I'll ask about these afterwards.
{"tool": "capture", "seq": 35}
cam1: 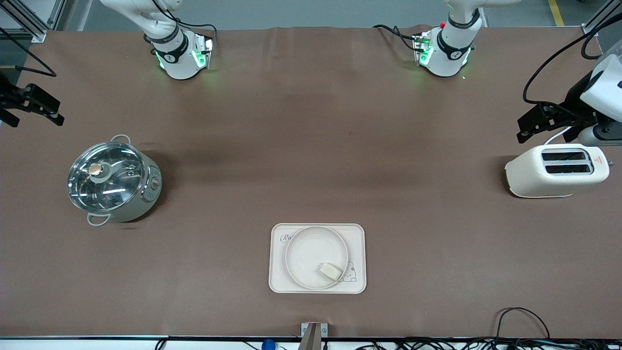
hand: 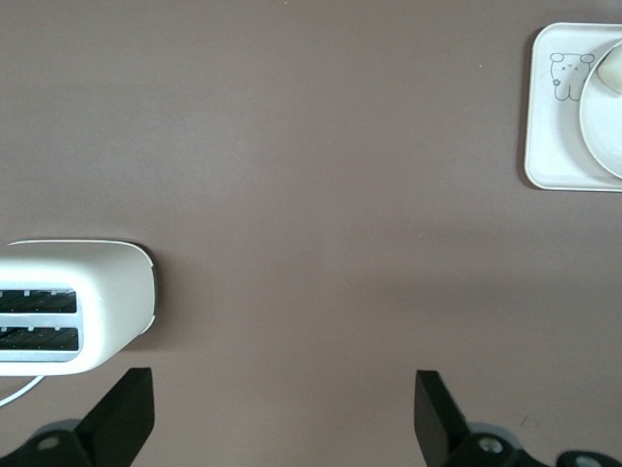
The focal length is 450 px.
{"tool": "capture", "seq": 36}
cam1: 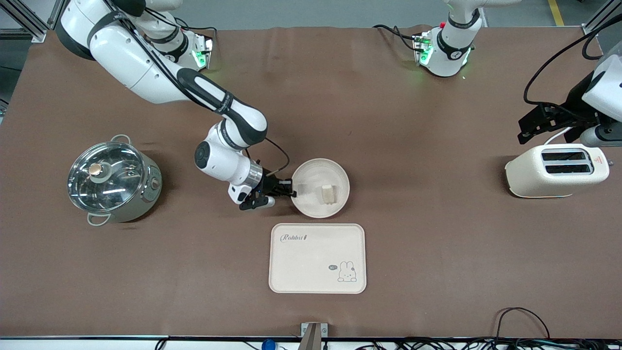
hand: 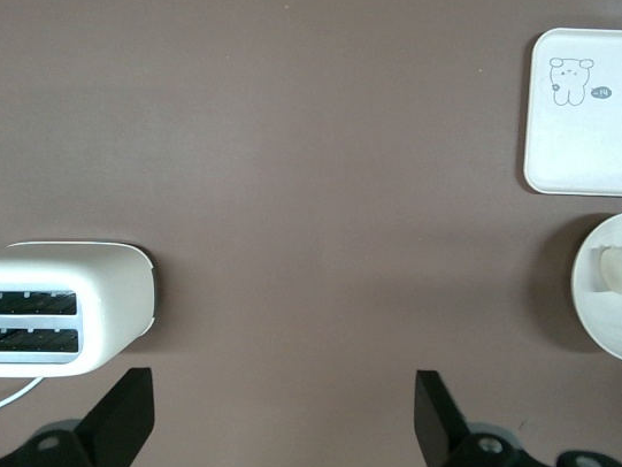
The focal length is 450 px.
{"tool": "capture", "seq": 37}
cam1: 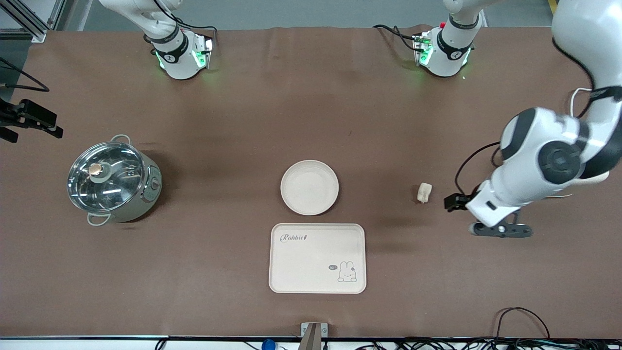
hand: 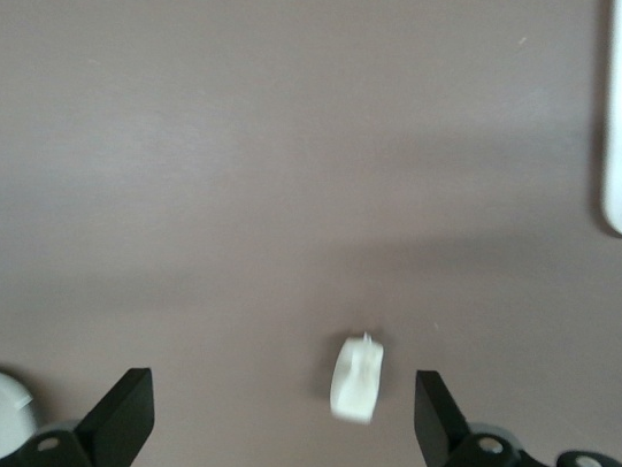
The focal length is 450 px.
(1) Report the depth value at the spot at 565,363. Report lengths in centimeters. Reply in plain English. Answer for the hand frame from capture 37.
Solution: Along the camera's viewing axis, the spot at 565,363 is 39.6 centimeters out.
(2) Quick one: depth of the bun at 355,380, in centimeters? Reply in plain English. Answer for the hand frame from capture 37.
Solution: The bun at 355,380 appears at a camera distance of 37.1 centimeters.
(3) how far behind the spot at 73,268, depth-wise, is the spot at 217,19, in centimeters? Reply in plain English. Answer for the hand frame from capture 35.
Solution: The depth offset of the spot at 217,19 relative to the spot at 73,268 is 11.2 centimeters.
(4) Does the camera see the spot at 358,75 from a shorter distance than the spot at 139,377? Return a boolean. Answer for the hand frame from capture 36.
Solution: False
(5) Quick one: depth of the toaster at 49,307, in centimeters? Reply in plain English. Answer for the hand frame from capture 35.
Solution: The estimated depth of the toaster at 49,307 from the camera is 50.4 centimeters.
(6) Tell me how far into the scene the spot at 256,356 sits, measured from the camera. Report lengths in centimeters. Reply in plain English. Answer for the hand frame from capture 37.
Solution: The scene depth at the spot at 256,356 is 40.2 centimeters.
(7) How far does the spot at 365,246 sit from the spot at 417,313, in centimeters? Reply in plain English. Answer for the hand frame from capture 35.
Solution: Measured in 3D, the distance from the spot at 417,313 to the spot at 365,246 is 12.2 centimeters.
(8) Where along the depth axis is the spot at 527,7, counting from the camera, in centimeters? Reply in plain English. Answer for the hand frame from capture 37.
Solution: The spot at 527,7 is at a depth of 34.3 centimeters.
